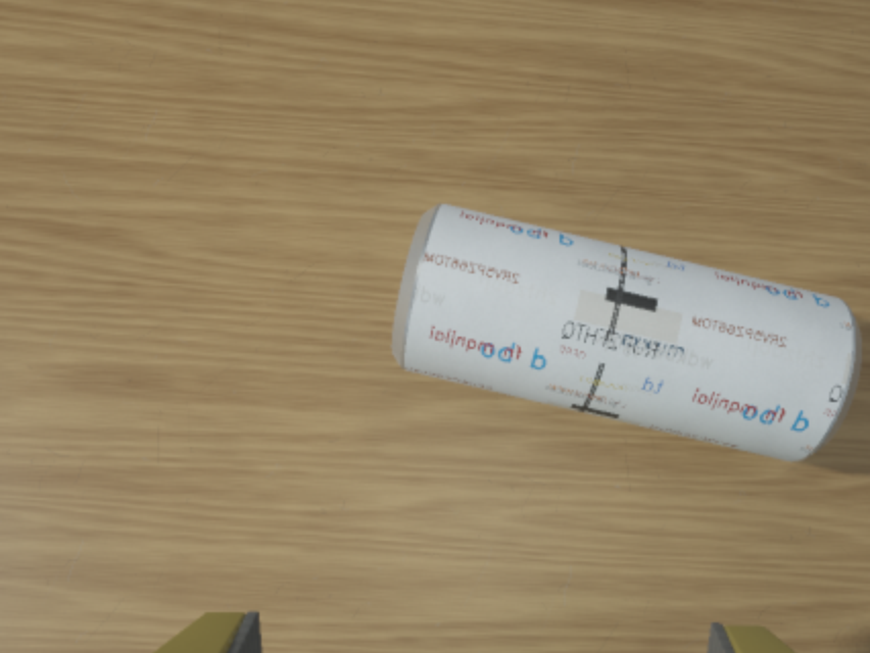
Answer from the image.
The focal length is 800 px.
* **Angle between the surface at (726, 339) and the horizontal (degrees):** 10
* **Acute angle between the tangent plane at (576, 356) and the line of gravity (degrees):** 49
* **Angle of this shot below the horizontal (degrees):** 70
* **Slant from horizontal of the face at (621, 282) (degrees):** 12
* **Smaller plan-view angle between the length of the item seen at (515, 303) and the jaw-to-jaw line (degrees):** 11
